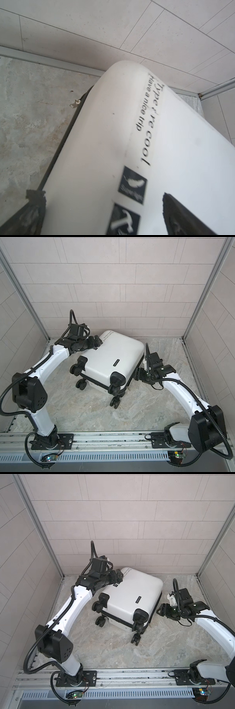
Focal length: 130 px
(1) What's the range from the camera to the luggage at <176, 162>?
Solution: 146 millimeters
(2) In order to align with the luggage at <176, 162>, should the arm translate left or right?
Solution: Right
